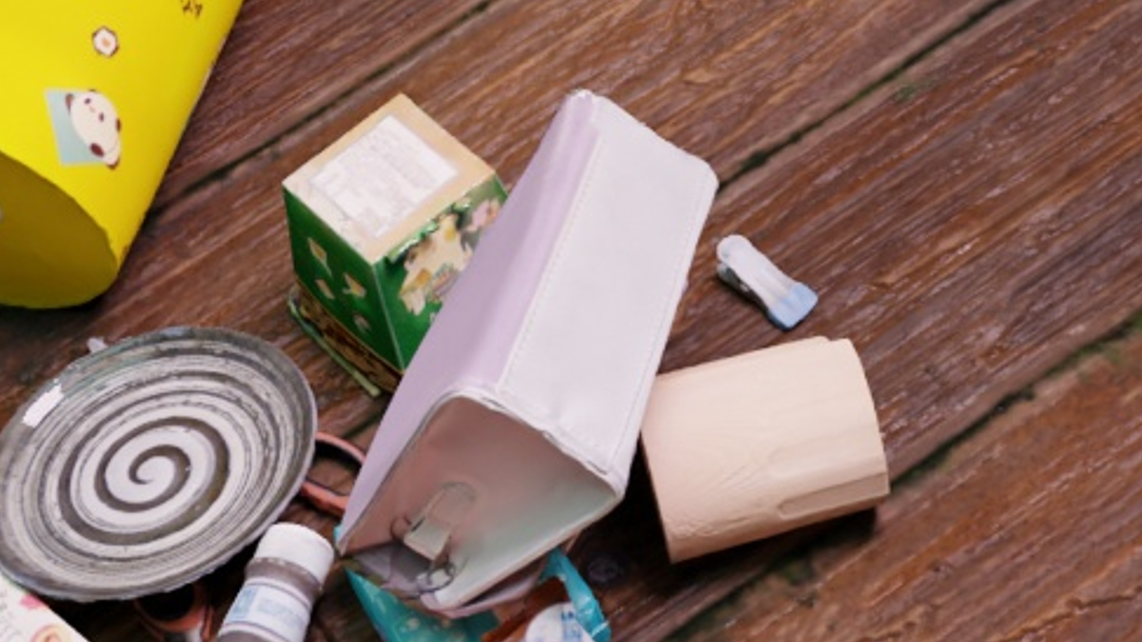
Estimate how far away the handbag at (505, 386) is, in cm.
94.6
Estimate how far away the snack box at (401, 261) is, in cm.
108.6
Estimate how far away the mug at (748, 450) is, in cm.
101.0
